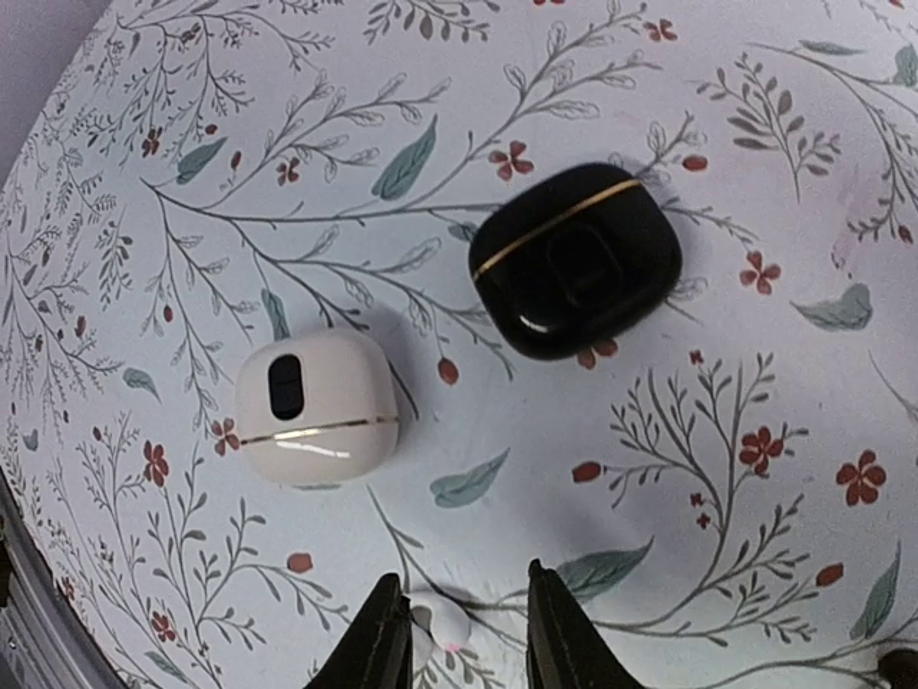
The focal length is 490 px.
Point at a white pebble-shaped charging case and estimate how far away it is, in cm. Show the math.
Location: (342, 434)
Edges: (302, 337), (329, 481)
Apparent size = sqrt((329 - 302)^2 + (481 - 337)^2) = 147 px
Physical size ≈ 4.2 cm
Depth = focal length * physical size / apparent size = 490 * 4.2 / 147 = 14.0 cm
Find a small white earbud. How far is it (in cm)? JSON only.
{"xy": [451, 625], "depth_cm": 13.2}
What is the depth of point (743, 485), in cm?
11.5
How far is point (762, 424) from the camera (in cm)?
11.6
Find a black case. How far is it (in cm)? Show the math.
Location: (562, 286)
Edges: (488, 310), (660, 212)
Apparent size = sqrt((660 - 488)^2 + (310 - 212)^2) = 198 px
Physical size ≈ 5.1 cm
Depth = focal length * physical size / apparent size = 490 * 5.1 / 198 = 12.6 cm
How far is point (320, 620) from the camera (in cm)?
14.5
